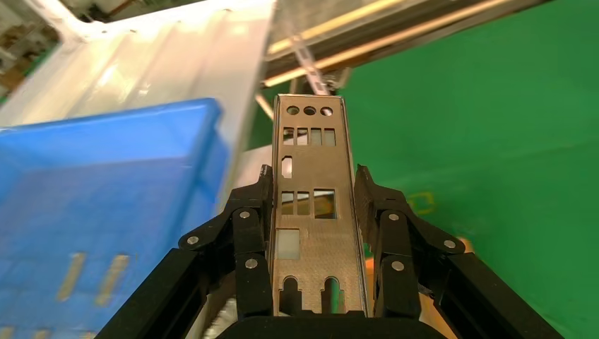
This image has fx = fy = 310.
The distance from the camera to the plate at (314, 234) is 147 millimeters.
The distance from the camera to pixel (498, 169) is 494 millimeters.
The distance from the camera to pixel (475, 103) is 579 millimeters.
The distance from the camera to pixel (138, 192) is 360 millimeters.
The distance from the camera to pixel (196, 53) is 563 millimeters.
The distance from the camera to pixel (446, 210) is 494 millimeters.
